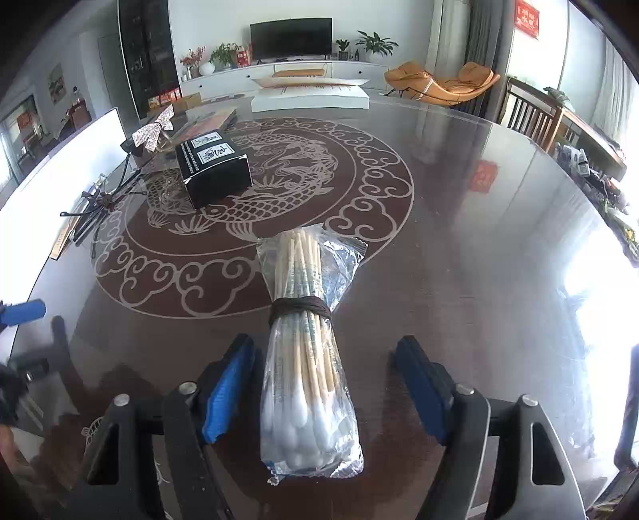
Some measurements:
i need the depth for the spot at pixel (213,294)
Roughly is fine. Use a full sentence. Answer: The spot at pixel (213,294) lies at roughly 144mm from the camera.
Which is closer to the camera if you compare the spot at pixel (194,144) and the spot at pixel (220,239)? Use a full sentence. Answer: Looking at the spot at pixel (194,144) and the spot at pixel (220,239), what sits nearer the lens is the spot at pixel (220,239).
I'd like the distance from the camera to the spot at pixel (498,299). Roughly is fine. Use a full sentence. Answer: Along the camera's viewing axis, the spot at pixel (498,299) is 140mm out.
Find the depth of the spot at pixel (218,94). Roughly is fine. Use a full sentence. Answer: The spot at pixel (218,94) lies at roughly 2097mm from the camera.
